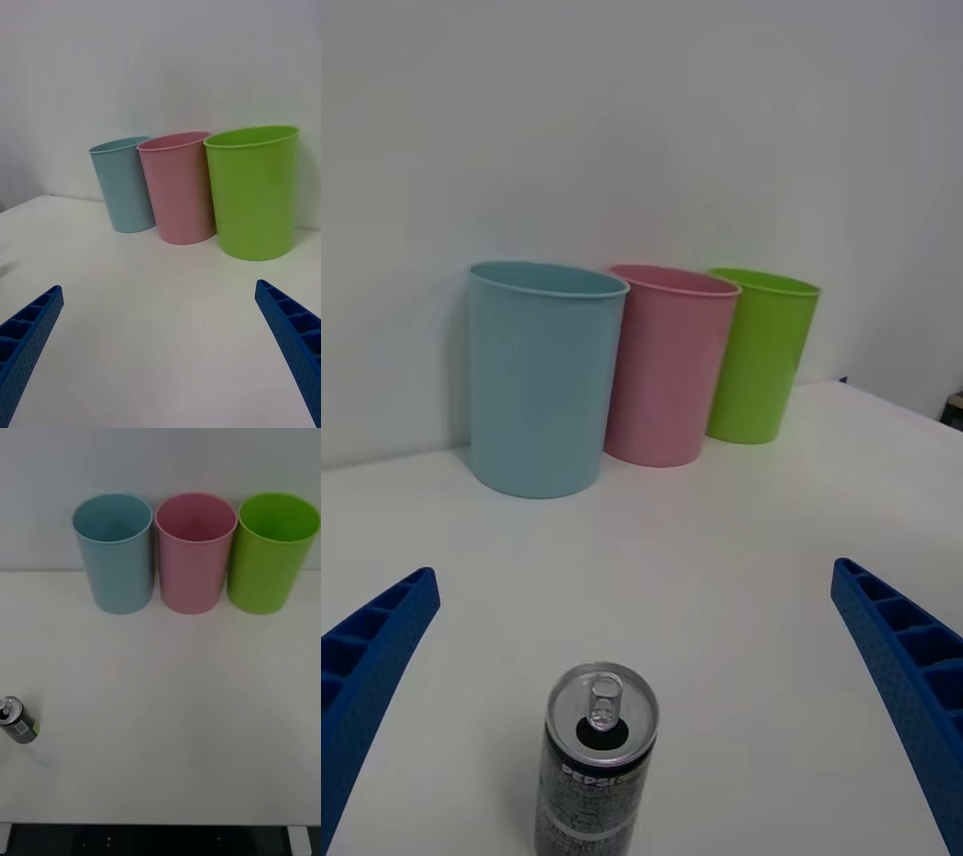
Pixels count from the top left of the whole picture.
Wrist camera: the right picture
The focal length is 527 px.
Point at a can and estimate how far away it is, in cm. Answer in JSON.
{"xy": [598, 759], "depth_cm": 22.0}
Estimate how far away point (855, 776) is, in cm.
32.6
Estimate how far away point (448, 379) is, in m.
0.60
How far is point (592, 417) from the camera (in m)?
0.55
